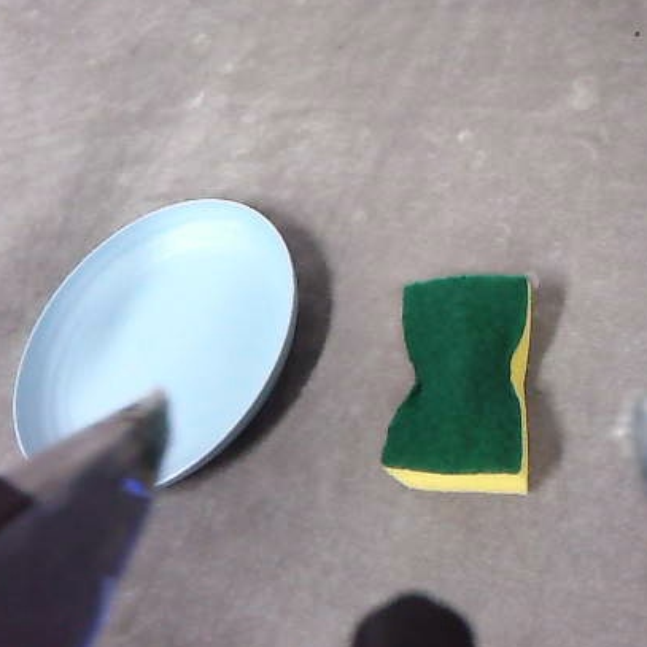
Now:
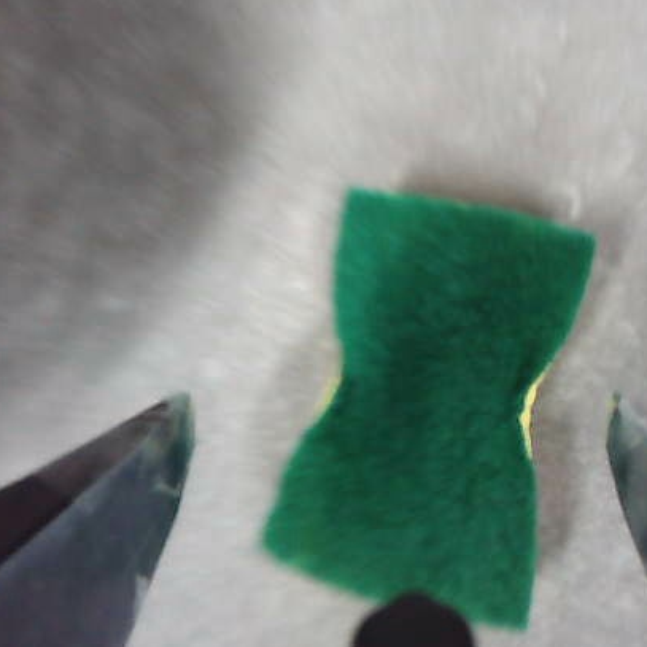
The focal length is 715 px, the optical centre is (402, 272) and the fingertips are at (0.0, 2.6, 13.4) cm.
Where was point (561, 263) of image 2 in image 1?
[511, 291]
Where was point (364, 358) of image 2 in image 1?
[422, 361]
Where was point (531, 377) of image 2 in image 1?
[509, 352]
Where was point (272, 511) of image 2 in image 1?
[385, 443]
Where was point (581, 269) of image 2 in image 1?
[521, 292]
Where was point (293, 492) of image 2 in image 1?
[394, 432]
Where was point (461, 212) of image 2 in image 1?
[457, 279]
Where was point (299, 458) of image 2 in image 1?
[397, 419]
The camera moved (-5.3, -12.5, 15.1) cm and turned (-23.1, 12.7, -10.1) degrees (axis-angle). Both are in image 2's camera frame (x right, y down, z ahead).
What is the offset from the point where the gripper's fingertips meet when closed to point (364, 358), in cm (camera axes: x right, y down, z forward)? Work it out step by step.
Same point in image 1: (422, 361)
Lens distortion: small
Without the rotation = (422, 361) rotated by (23.1, -12.7, 10.1) degrees = (268, 53)
Disparity in y = 53 - 358 = -305 px
Pixels from centre = 53 - 272 = -219 px
Depth = (focal length * move down - pixels from centre * move ahead) / disparity = (715 * (-12.5) - (-219) * 15.1) / (-305) = (-8937.5 - (-3306.9)) / (-305) = -5630.6 / (-305) = 18.5 cm
Right of the camera = (x - centre x) * depth / focal length = (364 - 402) * 18.5 / 715 = -1.0 cm
Down from the camera = (y - centre y) * depth / focal length = (358 - 272) * 18.5 / 715 = 2.2 cm
From the fingertips = (right, down, depth) - fingertips = (-1.0, 2.2, 18.5) - (0.0, 2.6, 13.4) = (-1.0, -0.4, 5.1) cm
Between the fingers? no
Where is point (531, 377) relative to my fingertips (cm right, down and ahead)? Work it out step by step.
Same point in image 1: (509, 352)
Lens distortion: small
Without the rotation = (509, 352) rotated by (23.1, -12.7, 10.1) degrees = (359, 62)
Disparity in y = 62 - 377 = -315 px
Pixels from centre = 62 - 272 = -210 px
Depth = (focal length * move down - pixels from centre * move ahead) / disparity = (715 * (-12.5) - (-210) * 15.1) / (-315) = (-8937.5 - (-3171)) / (-315) = -5766.5 / (-315) = 18.3 cm
Right of the camera = (x - centre x) * depth / focal length = (531 - 402) * 18.3 / 715 = 3.3 cm
Down from the camera = (y - centre y) * depth / focal length = (377 - 272) * 18.3 / 715 = 2.7 cm
From the fingertips = (right, down, depth) - fingertips = (3.3, 2.7, 18.3) - (0.0, 2.6, 13.4) = (3.3, 0.1, 4.9) cm
Between the fingers? no
